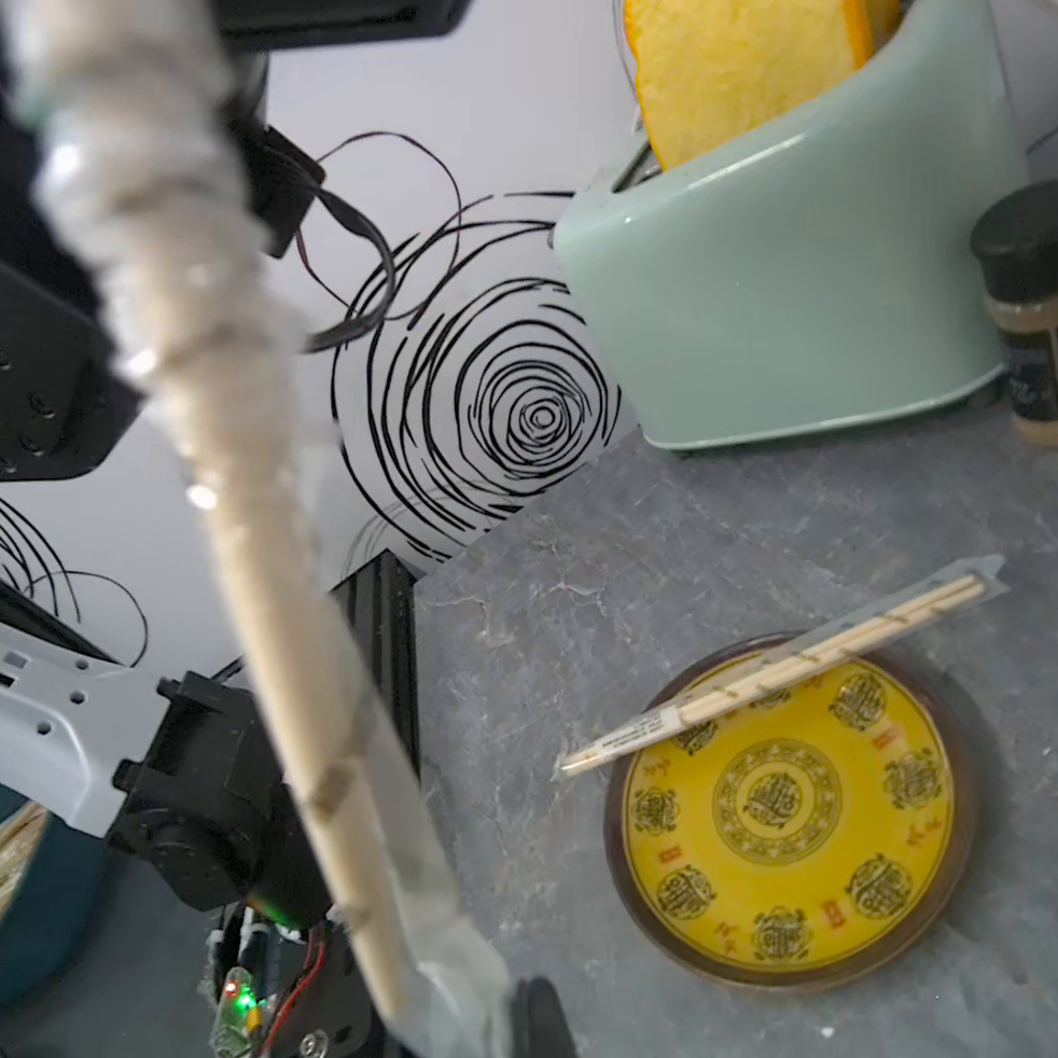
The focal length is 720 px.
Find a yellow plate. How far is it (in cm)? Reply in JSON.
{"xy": [792, 825], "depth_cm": 30.0}
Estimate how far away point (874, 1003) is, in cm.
25.1
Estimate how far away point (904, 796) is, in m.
0.28
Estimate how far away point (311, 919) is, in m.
0.41
